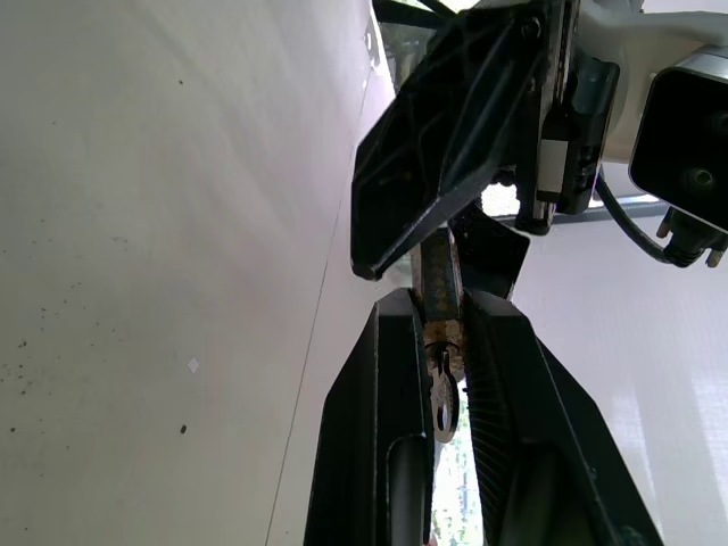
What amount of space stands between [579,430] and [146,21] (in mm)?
234

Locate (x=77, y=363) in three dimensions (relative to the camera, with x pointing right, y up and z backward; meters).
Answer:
(-0.097, -0.031, -0.153)

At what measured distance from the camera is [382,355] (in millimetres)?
71

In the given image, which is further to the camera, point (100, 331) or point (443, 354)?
point (100, 331)

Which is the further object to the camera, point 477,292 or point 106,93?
point 106,93

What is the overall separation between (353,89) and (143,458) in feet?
1.60

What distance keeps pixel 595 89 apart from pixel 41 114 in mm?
172

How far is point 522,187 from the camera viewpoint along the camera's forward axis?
14.0 centimetres

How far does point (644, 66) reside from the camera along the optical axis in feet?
0.42

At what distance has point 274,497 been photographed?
0.28 meters

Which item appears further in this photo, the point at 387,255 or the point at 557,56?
the point at 557,56

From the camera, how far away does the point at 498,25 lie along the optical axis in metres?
0.09

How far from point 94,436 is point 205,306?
0.275 feet

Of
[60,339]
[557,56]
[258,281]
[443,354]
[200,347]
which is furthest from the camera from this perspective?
[258,281]

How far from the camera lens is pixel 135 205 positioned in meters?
0.19

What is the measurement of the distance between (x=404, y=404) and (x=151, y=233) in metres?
0.17

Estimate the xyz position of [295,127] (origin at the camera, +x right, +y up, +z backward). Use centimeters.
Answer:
(-5.2, 11.9, -36.6)

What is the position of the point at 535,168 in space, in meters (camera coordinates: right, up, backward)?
(0.053, 0.031, -0.133)

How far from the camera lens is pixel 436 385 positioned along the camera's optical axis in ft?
0.29

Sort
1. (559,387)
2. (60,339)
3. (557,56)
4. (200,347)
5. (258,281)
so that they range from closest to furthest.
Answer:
(559,387), (557,56), (60,339), (200,347), (258,281)

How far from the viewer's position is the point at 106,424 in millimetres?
162

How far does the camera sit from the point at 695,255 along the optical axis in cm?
16.1
